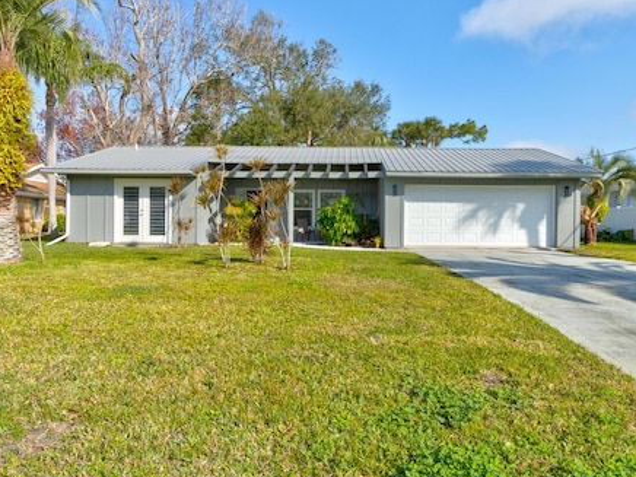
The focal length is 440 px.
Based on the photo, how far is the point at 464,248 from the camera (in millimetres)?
14586

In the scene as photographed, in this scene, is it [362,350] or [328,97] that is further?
[328,97]

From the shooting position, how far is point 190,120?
27.8 m

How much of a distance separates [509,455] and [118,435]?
87.5 inches

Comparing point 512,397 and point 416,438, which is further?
point 512,397

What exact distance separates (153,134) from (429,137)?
699 inches

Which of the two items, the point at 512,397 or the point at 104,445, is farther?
the point at 512,397

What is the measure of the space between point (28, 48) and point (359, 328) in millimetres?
12123

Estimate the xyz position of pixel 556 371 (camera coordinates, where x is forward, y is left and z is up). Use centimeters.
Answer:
(368, -198, -109)

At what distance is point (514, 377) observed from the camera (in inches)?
140

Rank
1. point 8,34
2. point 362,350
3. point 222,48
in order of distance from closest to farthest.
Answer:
point 362,350 < point 8,34 < point 222,48

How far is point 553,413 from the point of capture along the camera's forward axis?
2924 millimetres

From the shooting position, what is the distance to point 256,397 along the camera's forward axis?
3.18 metres

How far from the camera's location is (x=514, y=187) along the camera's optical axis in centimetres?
1497

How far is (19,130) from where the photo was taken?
31.8 feet

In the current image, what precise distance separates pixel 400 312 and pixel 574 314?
231 centimetres

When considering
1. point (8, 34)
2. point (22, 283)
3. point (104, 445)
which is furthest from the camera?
point (8, 34)

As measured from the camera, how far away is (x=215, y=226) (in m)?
15.2

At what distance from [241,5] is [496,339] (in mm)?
27486

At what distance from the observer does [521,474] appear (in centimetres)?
228

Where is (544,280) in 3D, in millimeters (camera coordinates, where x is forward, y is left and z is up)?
(8299, -4292, -790)

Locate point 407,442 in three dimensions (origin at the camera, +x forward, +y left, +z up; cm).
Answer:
(258, -51, -116)

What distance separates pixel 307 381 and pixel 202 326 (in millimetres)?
1983
